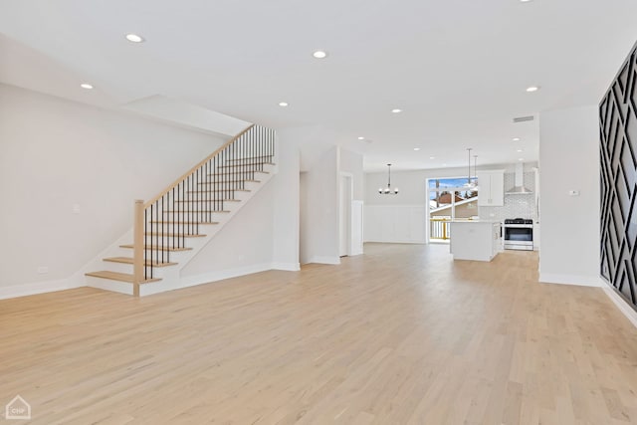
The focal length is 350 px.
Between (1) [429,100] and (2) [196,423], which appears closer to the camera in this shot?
(2) [196,423]

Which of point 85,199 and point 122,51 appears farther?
point 85,199

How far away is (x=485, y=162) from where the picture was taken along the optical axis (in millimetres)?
11641

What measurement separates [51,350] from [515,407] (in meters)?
3.39

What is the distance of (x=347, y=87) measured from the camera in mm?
4711

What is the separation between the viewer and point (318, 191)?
8289 millimetres

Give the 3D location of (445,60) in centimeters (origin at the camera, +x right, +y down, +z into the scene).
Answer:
(139, -167, 387)

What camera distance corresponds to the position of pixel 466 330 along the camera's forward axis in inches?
133

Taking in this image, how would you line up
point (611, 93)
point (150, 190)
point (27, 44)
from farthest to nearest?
1. point (150, 190)
2. point (611, 93)
3. point (27, 44)

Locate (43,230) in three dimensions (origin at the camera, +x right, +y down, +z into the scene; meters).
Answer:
(-3.93, 0.26, 5.03)

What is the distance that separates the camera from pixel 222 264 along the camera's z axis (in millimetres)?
6121

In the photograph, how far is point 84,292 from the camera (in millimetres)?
4992

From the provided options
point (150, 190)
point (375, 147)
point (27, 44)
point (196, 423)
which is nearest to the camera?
point (196, 423)

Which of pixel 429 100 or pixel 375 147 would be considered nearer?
pixel 429 100

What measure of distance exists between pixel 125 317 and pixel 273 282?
2.40 meters

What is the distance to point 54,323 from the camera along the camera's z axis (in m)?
3.54

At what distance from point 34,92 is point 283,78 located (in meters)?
3.57

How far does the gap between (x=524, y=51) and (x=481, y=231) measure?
5773mm

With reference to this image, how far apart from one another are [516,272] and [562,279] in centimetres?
118

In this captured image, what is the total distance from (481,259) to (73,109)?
28.9ft

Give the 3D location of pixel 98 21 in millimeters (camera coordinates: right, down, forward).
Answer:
(-1945, -1686, 3109)

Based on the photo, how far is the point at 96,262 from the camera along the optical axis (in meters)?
5.62

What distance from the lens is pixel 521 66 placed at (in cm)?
402
